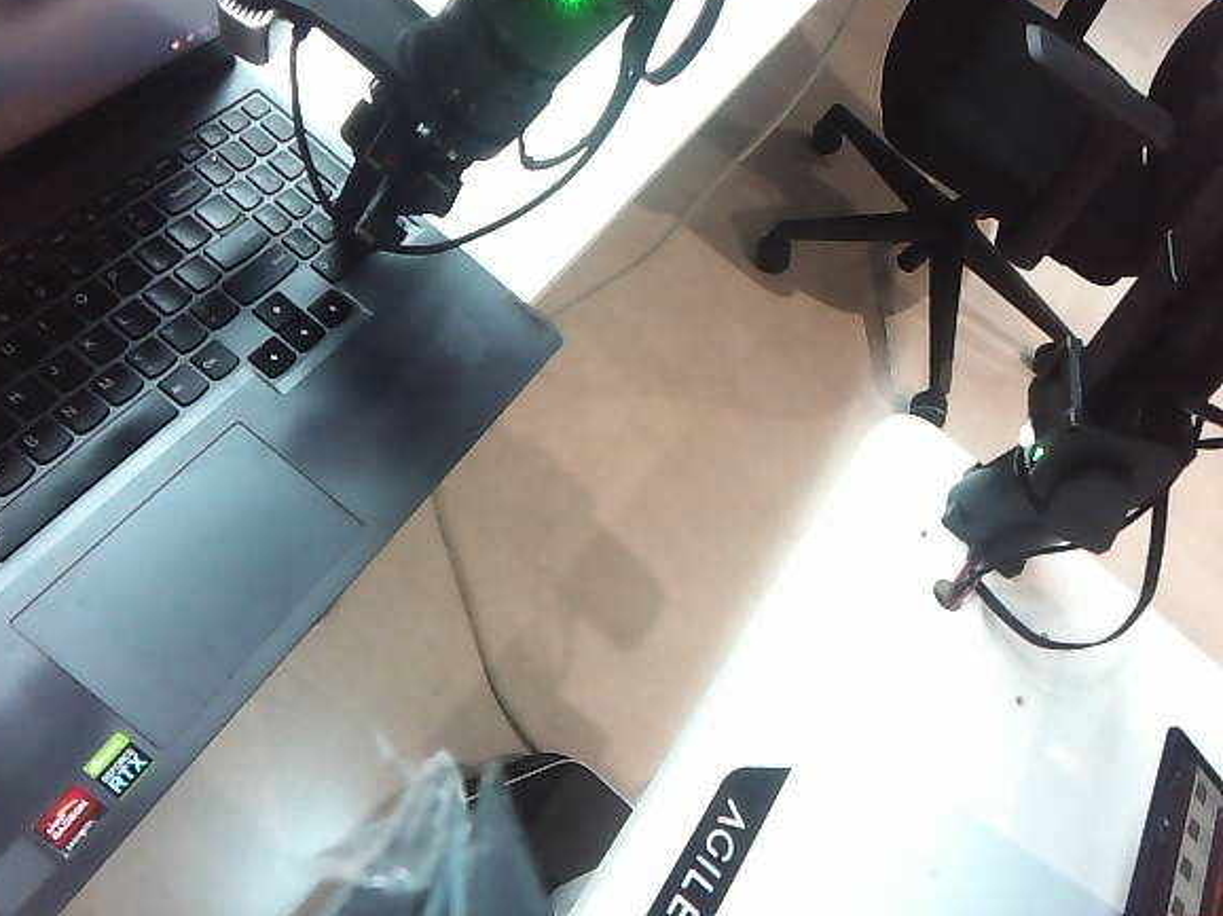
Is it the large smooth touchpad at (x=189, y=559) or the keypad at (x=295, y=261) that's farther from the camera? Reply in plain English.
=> Between the large smooth touchpad at (x=189, y=559) and the keypad at (x=295, y=261), the object deeper in the scene is the keypad.
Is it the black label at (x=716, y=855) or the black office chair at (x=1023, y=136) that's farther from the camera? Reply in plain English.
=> Between the black label at (x=716, y=855) and the black office chair at (x=1023, y=136), the object deeper in the scene is the black office chair.
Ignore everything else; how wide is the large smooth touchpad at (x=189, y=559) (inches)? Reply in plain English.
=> The real width of the large smooth touchpad at (x=189, y=559) is roughly 3.0 inches.
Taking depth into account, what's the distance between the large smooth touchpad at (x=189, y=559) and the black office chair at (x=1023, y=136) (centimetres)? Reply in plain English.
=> As the crow flies, the large smooth touchpad at (x=189, y=559) to the black office chair at (x=1023, y=136) is 143.0 centimetres.
